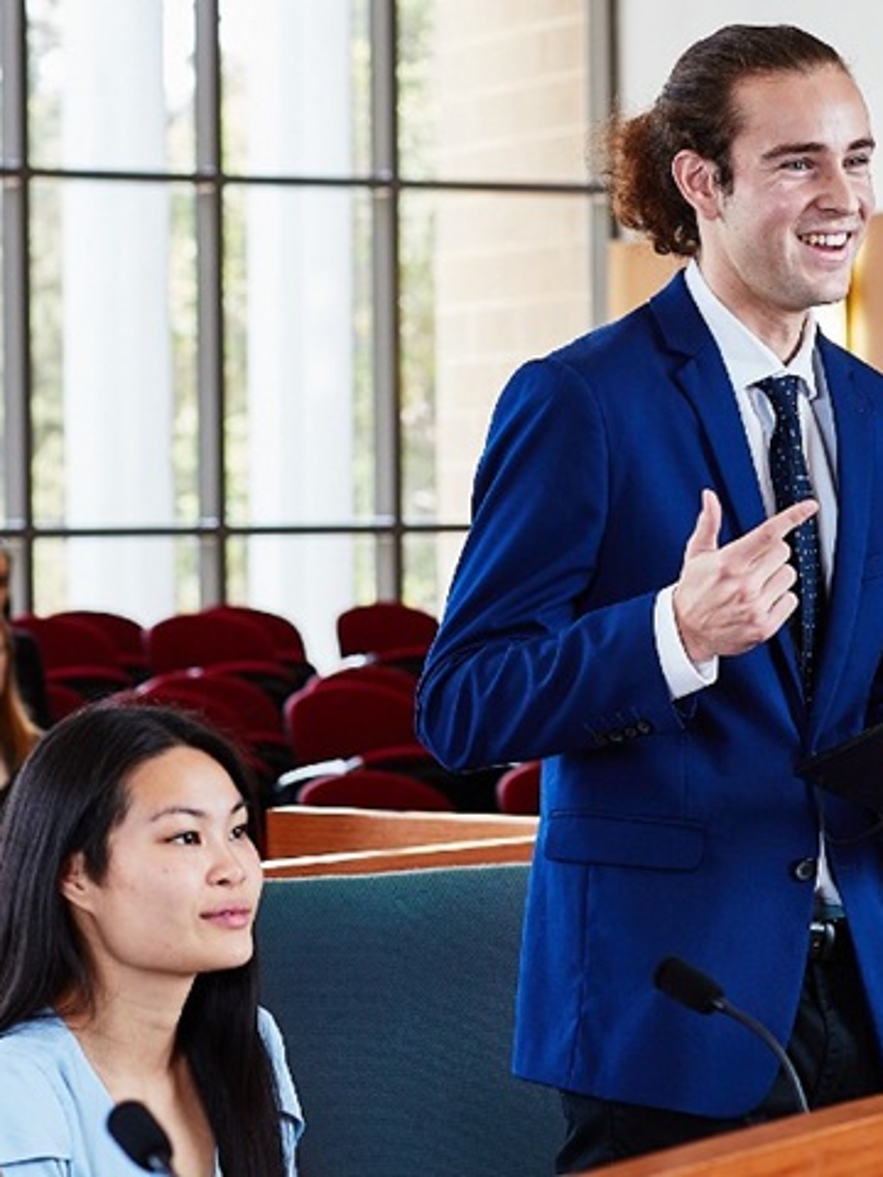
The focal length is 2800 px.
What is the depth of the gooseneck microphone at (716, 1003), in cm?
185.4
